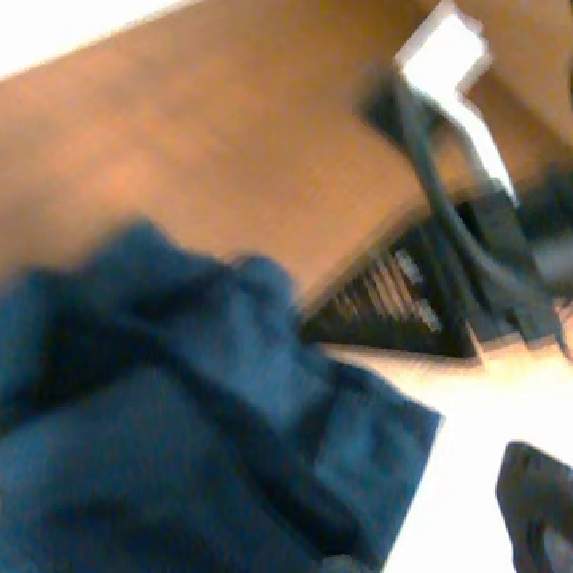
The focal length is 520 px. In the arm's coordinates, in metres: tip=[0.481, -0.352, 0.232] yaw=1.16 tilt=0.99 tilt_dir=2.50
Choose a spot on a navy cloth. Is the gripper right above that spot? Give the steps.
Navy cloth: pixel (202, 451)
Spot straight below the gripper: (107, 530)
Gap right in the picture ≈ 0.051 m
Gap up in the picture ≈ 0.046 m
Picture right, in the arm's axes = (cos(yaw), sin(yaw)) = (cos(1.16), sin(1.16)) = (0.399, 0.917)
Picture up, in the arm's axes = (-sin(yaw), cos(yaw)) = (-0.917, 0.399)
Move = gap right × picture right + gap up × picture up = 0.051 × (0.399, 0.917) + 0.046 × (-0.917, 0.399) = (-0.022, 0.065) m
New position = tip + move = (0.481, -0.352) + (-0.022, 0.065) = (0.459, -0.287) m
Length of the move = √((-0.022)² + 0.065²) = 0.069 m
Lined up (within 0.02 m)? 0.069 ≥ 0.02, so no
